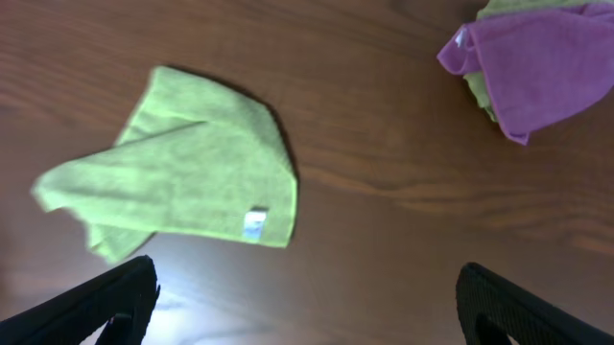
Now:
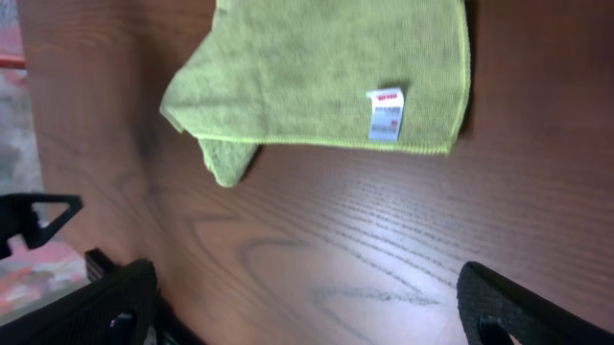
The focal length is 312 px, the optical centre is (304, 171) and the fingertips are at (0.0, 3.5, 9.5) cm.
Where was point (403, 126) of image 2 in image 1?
[263, 231]
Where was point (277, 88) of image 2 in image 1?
[184, 197]
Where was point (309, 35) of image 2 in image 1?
[213, 171]
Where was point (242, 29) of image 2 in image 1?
[165, 154]
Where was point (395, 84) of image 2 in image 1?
[261, 209]
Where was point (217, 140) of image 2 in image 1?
[112, 226]
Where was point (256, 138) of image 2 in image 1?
[158, 227]
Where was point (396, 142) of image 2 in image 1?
[258, 239]
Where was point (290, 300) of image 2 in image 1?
out of view
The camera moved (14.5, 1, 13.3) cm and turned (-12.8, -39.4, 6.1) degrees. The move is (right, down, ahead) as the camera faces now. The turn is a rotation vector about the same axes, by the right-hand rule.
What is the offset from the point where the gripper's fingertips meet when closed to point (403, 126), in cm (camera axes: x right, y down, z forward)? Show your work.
In image 1: (263, 231)
Lens distortion: small
Without the rotation = (263, 231) rotated by (12.8, 39.4, -6.1) degrees = (501, 153)
Shift in x = 501 − 403 = 98 px
Pixels from centre = 501 − 304 = 197 px
Depth = (focal length × move right − pixels from centre × move ahead) ÷ shift = (312 × 14.5 − 197 × 13.3) ÷ 98 = (4524 − 2620.1) ÷ 98 = 1903.9 ÷ 98 = 19.4 cm
Right of the camera = (x − centre x) × depth ÷ focal length = (403 − 304) × 19.4 ÷ 312 = 6.2 cm
Down from the camera = (y − centre y) × depth ÷ focal length = (126 − 171) × 19.4 ÷ 312 = -2.8 cm
From the fingertips = (right, down, depth) − fingertips = (6.2, -2.8, 19.4) − (0.0, 3.5, 9.5) = (6.2, -6.3, 9.9) cm
Between the fingers? no
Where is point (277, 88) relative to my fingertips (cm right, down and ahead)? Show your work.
In image 1: (184, 197)
Lens distortion: small
Without the rotation = (184, 197) rotated by (12.8, 39.4, -6.1) degrees = (408, 125)
Shift in x = 408 − 277 = 131 px
Pixels from centre = 408 − 304 = 104 px
Depth = (focal length × move right − pixels from centre × move ahead) ÷ shift = (312 × 14.5 − 104 × 13.3) ÷ 131 = (4524 − 1383.2) ÷ 131 = 3140.8 ÷ 131 = 24.0 cm
Right of the camera = (x − centre x) × depth ÷ focal length = (277 − 304) × 24.0 ÷ 312 = -2.1 cm
Down from the camera = (y − centre y) × depth ÷ focal length = (88 − 171) × 24.0 ÷ 312 = -6.4 cm
From the fingertips = (right, down, depth) − fingertips = (-2.1, -6.4, 24.0) − (0.0, 3.5, 9.5) = (-2.1, -9.9, 14.5) cm
Between the fingers? no
